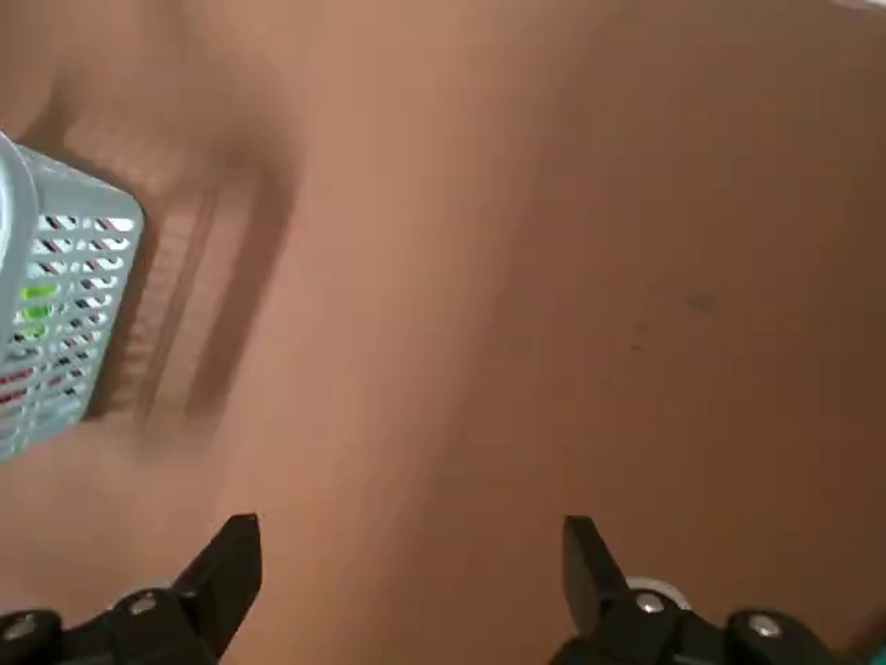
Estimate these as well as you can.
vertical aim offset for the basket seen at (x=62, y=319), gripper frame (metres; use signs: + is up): 0.033
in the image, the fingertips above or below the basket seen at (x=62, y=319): below
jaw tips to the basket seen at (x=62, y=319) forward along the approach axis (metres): 0.306
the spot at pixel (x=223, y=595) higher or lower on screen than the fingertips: lower
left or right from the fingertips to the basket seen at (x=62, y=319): left
